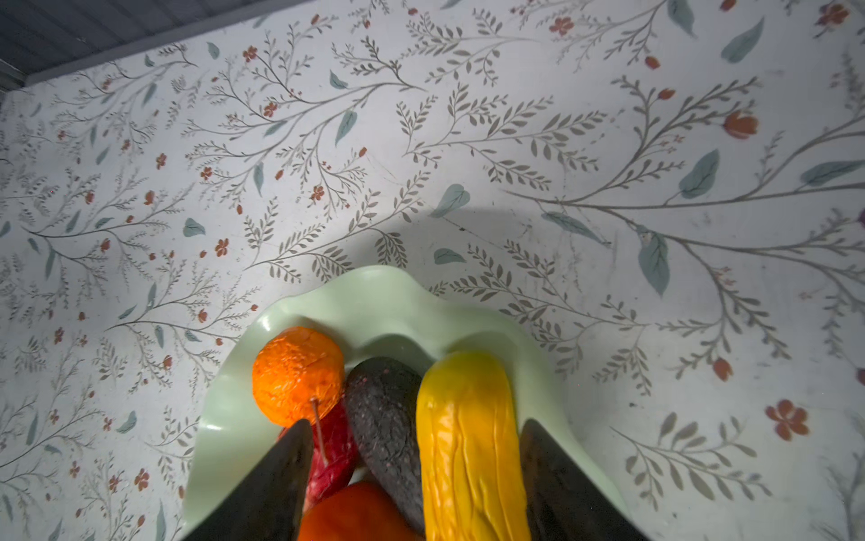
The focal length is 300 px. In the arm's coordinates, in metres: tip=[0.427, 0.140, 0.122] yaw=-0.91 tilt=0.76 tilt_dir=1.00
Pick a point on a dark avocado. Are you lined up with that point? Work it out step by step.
Dark avocado: at (383, 384)
Where the gripper would land if lowered straight down: (443, 409)
Offset right in the picture ≈ -0.040 m
Offset up in the picture ≈ 0.006 m
Picture right, in the arm's axes = (cos(yaw), sin(yaw)) = (cos(-0.91), sin(-0.91)) = (0.614, -0.790)
Picture up, in the arm's axes = (-sin(yaw), cos(yaw)) = (0.790, 0.614)
Move = offset right × picture right + offset up × picture up = -0.040 × (0.614, -0.790) + 0.006 × (0.790, 0.614) = (-0.020, 0.035) m
New position = tip + move = (0.427, 0.140) + (-0.020, 0.035) = (0.407, 0.175) m
Distance to move = √((-0.020)² + 0.035²) = 0.040 m
Lined up (within 0.02 m)? 0.040 ≥ 0.02, so no
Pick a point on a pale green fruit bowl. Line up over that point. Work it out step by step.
Pale green fruit bowl: at (374, 309)
Where the gripper would land if lowered straight down: (443, 409)
Offset right in the picture ≈ -0.045 m
Offset up in the picture ≈ 0.044 m
Picture right, in the arm's axes = (cos(yaw), sin(yaw)) = (cos(-0.91), sin(-0.91)) = (0.614, -0.790)
Picture up, in the arm's axes = (-sin(yaw), cos(yaw)) = (0.790, 0.614)
Move = offset right × picture right + offset up × picture up = -0.045 × (0.614, -0.790) + 0.044 × (0.790, 0.614) = (0.007, 0.063) m
New position = tip + move = (0.427, 0.140) + (0.007, 0.063) = (0.434, 0.203) m
Distance to move = √(0.007² + 0.063²) = 0.063 m
Lined up to begin with (within 0.02 m)? 0.063 ≥ 0.02, so no
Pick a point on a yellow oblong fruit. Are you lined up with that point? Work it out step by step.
Yellow oblong fruit: at (466, 423)
Where the gripper would land if lowered straight down: (443, 409)
Offset right in the picture ≈ 0.010 m
Offset up in the picture ≈ -0.005 m
Picture right, in the arm's axes = (cos(yaw), sin(yaw)) = (cos(-0.91), sin(-0.91)) = (0.614, -0.790)
Picture up, in the arm's axes = (-sin(yaw), cos(yaw)) = (0.790, 0.614)
Move = offset right × picture right + offset up × picture up = 0.010 × (0.614, -0.790) + (-0.005) × (0.790, 0.614) = (0.002, -0.011) m
New position = tip + move = (0.427, 0.140) + (0.002, -0.011) = (0.429, 0.129) m
Distance to move = √(0.002² + (-0.011)²) = 0.011 m
Lined up (within 0.02 m)? 0.011 < 0.02, so yes
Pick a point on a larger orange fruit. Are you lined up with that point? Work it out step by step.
Larger orange fruit: at (298, 369)
Where the gripper would land if lowered straight down: (443, 409)
Offset right in the picture ≈ -0.076 m
Offset up in the picture ≈ 0.015 m
Picture right, in the arm's axes = (cos(yaw), sin(yaw)) = (cos(-0.91), sin(-0.91)) = (0.614, -0.790)
Picture up, in the arm's axes = (-sin(yaw), cos(yaw)) = (0.790, 0.614)
Move = offset right × picture right + offset up × picture up = -0.076 × (0.614, -0.790) + 0.015 × (0.790, 0.614) = (-0.035, 0.069) m
New position = tip + move = (0.427, 0.140) + (-0.035, 0.069) = (0.392, 0.209) m
Distance to move = √((-0.035)² + 0.069²) = 0.077 m
Lined up (within 0.02 m)? 0.077 ≥ 0.02, so no
